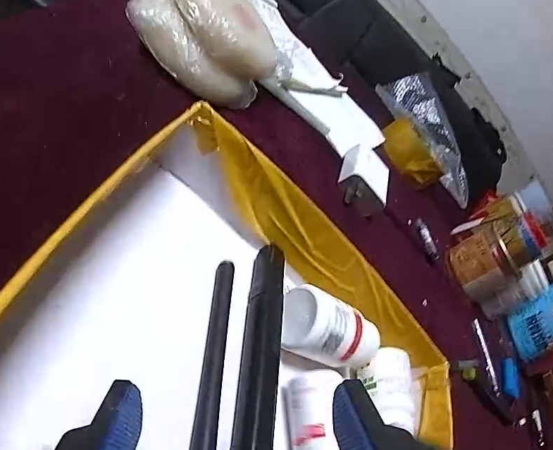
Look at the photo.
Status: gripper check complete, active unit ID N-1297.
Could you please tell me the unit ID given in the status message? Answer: The unit ID is N-1297.
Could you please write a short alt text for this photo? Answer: A yellow-edged box with a white interior holds black stick-shaped items and white bottles on a dark red surface.
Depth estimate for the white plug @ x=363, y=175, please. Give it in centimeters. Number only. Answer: 38.0
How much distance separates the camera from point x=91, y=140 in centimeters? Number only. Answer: 18.9
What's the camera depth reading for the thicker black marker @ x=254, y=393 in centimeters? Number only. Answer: 16.9
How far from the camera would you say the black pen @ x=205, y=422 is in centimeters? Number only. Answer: 14.7
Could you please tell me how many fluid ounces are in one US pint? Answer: 16 US fluid ounces
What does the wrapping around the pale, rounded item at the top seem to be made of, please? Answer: Clear plastic
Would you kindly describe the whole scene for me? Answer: An open box with yellow edges sits on a dark maroon surface, with two long black objects and some white bottles inside it. Around it are a clear plastic-wrapped pale item, papers, a small white cube-like adapter and a cluster of jars and containers. The dark tips of a gripper show at the bottom of the view.
